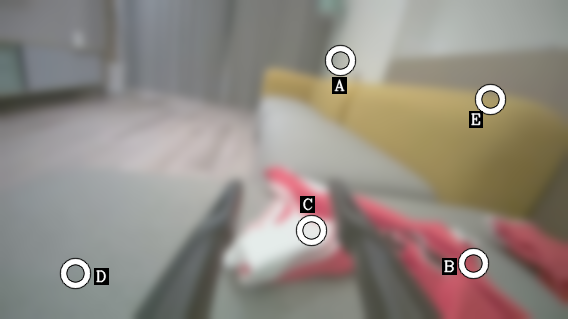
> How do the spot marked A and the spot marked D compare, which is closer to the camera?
the spot marked D
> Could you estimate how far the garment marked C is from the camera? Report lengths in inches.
9.8 inches
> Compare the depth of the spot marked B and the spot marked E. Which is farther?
the spot marked E
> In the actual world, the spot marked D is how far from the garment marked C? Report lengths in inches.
9.1 inches
